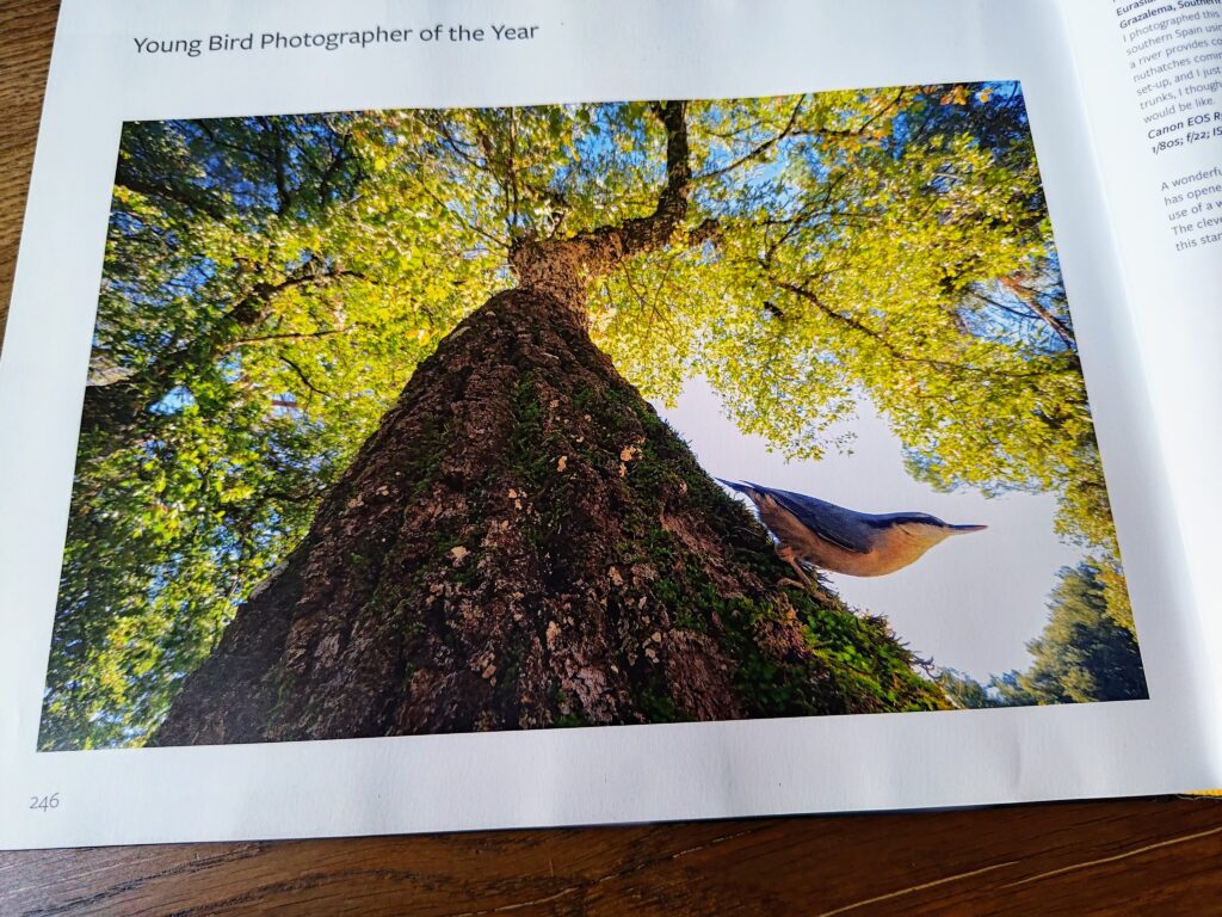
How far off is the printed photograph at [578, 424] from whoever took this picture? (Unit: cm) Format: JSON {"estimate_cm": 19.3}
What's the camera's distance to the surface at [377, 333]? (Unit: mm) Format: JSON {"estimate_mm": 200}
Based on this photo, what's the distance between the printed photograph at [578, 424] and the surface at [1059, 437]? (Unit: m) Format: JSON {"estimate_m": 0.115}
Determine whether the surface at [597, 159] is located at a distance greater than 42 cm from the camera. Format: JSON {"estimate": false}
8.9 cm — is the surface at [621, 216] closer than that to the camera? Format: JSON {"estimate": false}
